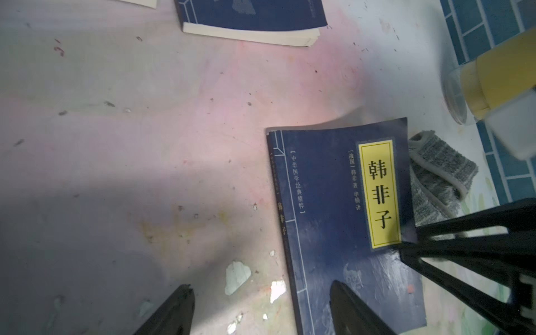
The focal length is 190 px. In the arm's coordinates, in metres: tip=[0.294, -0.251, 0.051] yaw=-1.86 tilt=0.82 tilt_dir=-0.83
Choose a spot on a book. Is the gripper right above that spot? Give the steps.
Book: at (341, 171)
Going straight down, the gripper lands at: (235, 268)
Offset right in the picture ≈ 0.085 m
Offset up in the picture ≈ 0.068 m
Picture right, in the arm's axes = (cos(yaw), sin(yaw)) = (cos(-1.86), sin(-1.86)) = (-0.285, -0.958)
Picture up, in the arm's axes = (-sin(yaw), cos(yaw)) = (0.958, -0.285)
Move = offset right × picture right + offset up × picture up = 0.085 × (-0.285, -0.958) + 0.068 × (0.958, -0.285) = (0.041, -0.101) m
Target = tip + move = (0.294, -0.251) + (0.041, -0.101) = (0.335, -0.352) m
Distance to move = √(0.041² + (-0.101)²) = 0.109 m
Lined up (within 0.02 m)? 0.109 ≥ 0.02, so no
